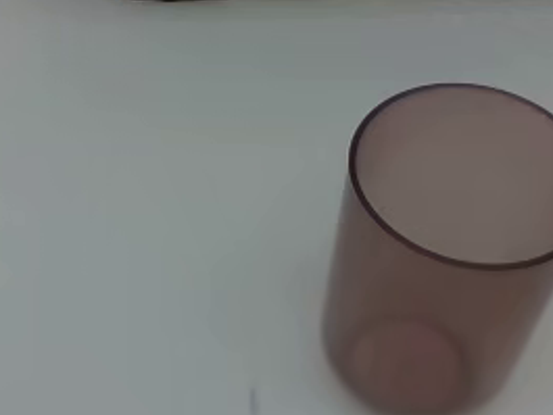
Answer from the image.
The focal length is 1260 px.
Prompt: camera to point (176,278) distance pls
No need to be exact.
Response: Approximately 17 in

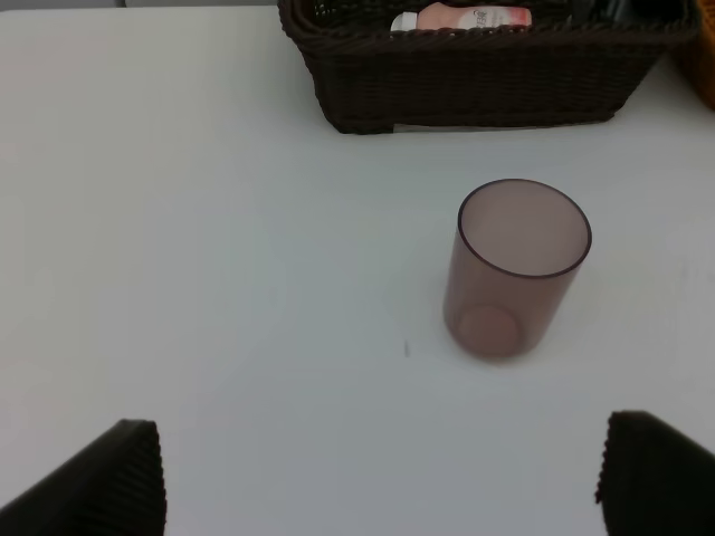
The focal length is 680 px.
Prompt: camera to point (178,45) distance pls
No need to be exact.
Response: Approximately 23 in

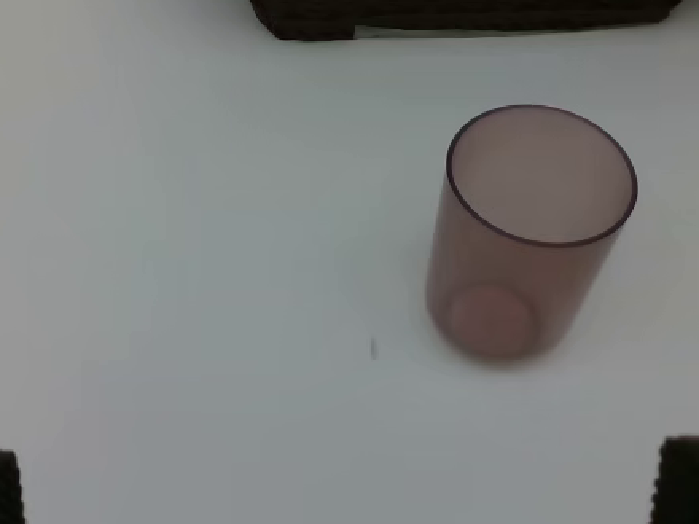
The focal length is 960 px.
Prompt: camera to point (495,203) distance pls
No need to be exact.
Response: Approximately 16 in

